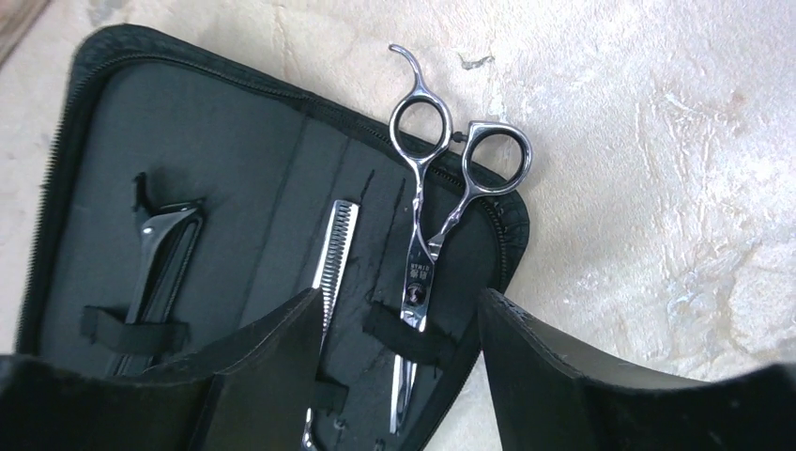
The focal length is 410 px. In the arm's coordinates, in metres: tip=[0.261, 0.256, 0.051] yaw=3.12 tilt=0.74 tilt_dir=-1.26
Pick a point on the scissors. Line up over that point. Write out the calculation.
Scissors: at (423, 249)
Spot straight below the gripper: (416, 287)
Gap right in the image ≈ 0.003 m
Gap up in the image ≈ 0.017 m
Image right, in the arm's axes = (cos(yaw), sin(yaw)) = (cos(3.12), sin(3.12)) = (-1.000, 0.022)
Image up, in the arm's axes = (-sin(yaw), cos(yaw)) = (-0.022, -1.000)
Move = gap right · image right + gap up · image up = 0.003 · (-1.000, 0.022) + 0.017 · (-0.022, -1.000) = (-0.003, -0.017) m
New position = tip + move = (0.261, 0.256) + (-0.003, -0.017) = (0.258, 0.239) m
Length of the move = √((-0.003)² + (-0.017)²) = 0.017 m
Lined up before the move (within 0.02 m)? 0.017 < 0.02, so yes
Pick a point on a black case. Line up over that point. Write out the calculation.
Black case: at (238, 143)
Spot straight below the gripper: (416, 287)
Gap right in the image ≈ -0.078 m
Gap up in the image ≈ 0.061 m
Image right, in the arm's axes = (cos(yaw), sin(yaw)) = (cos(3.12), sin(3.12)) = (-1.000, 0.022)
Image up, in the arm's axes = (-sin(yaw), cos(yaw)) = (-0.022, -1.000)
Move = gap right · image right + gap up · image up = -0.078 · (-1.000, 0.022) + 0.061 · (-0.022, -1.000) = (0.077, -0.063) m
New position = tip + move = (0.261, 0.256) + (0.077, -0.063) = (0.338, 0.193) m
Length of the move = √(0.077² + (-0.063)²) = 0.099 m
Lined up before the move (within 0.02 m)? 0.099 ≥ 0.02, so no
